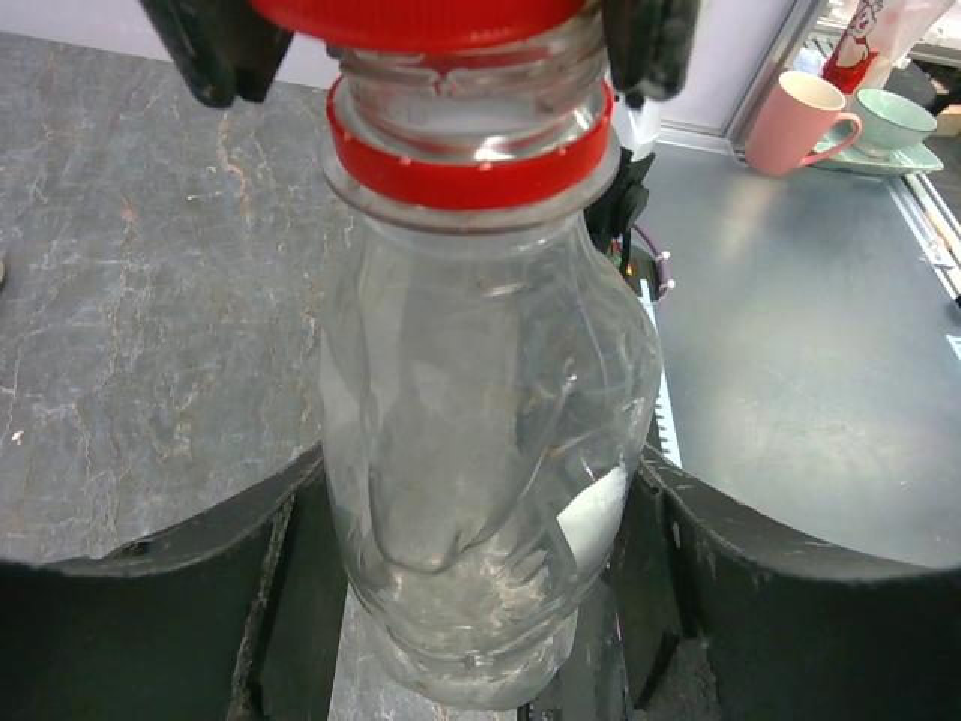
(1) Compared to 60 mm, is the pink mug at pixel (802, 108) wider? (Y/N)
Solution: Y
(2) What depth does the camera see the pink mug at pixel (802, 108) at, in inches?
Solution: 26.8 in
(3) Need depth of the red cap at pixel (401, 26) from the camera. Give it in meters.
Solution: 0.048 m
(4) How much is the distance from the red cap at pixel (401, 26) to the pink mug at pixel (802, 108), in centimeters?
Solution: 78.2 cm
